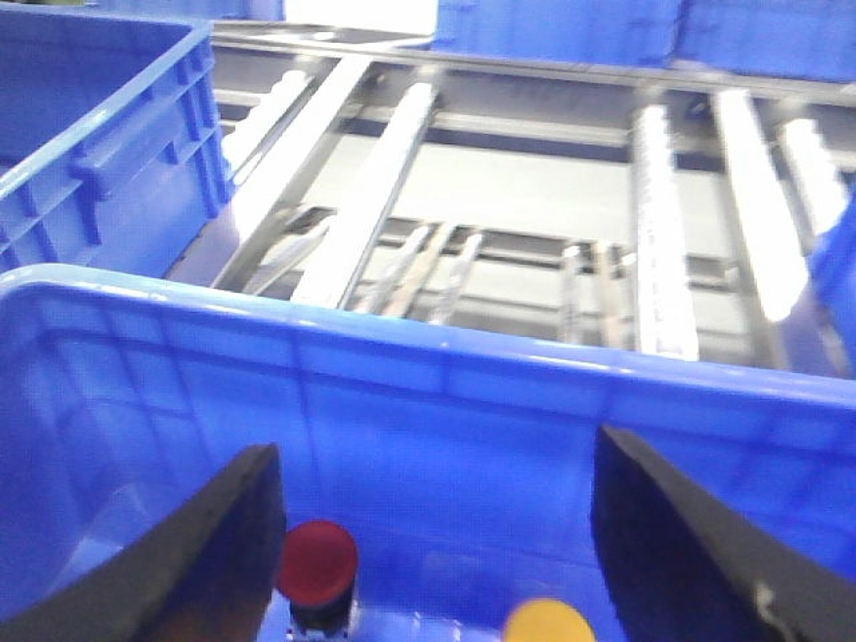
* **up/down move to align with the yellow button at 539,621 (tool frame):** Down: 15 cm
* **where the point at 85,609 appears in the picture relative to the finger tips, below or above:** Below
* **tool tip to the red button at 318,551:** 21 cm
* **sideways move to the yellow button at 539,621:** Right: 4 cm
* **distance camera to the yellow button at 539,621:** 28 cm
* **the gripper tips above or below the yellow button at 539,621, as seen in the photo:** Above
